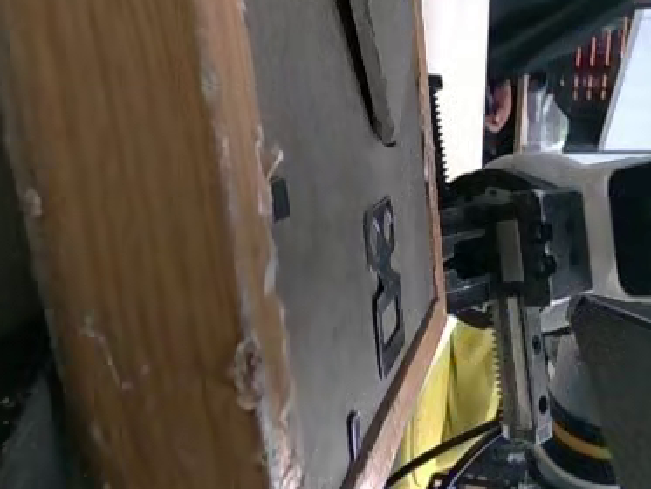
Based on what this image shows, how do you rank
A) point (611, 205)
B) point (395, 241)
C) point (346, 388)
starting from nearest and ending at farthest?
1. point (346, 388)
2. point (395, 241)
3. point (611, 205)

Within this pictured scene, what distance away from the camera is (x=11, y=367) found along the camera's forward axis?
0.072m

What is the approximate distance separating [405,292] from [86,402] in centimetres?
9.9

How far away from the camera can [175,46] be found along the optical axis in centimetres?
6.1

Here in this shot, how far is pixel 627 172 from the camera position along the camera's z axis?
20.5cm

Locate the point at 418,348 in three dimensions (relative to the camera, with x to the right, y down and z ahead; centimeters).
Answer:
(2.3, 2.6, 17.2)

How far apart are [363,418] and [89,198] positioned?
0.071 meters

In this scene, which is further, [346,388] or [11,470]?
[346,388]

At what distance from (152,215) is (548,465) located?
0.345 metres

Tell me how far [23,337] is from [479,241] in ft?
0.540

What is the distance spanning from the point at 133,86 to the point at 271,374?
0.030 meters

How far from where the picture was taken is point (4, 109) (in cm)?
6.7

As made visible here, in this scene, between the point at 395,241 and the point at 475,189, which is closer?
the point at 395,241

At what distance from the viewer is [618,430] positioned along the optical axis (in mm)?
92

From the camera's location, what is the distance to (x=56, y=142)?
0.215 feet

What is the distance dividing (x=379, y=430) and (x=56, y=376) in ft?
0.226

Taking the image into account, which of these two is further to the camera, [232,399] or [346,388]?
[346,388]

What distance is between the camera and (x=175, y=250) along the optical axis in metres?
0.064

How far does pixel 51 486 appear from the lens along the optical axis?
0.228 ft

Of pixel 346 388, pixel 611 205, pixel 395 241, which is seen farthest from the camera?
pixel 611 205

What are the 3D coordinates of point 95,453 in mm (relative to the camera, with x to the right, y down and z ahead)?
(-24, 22, 71)

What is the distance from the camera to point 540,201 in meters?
0.210

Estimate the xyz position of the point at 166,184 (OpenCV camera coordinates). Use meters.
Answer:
(-0.015, -0.006, 0.064)
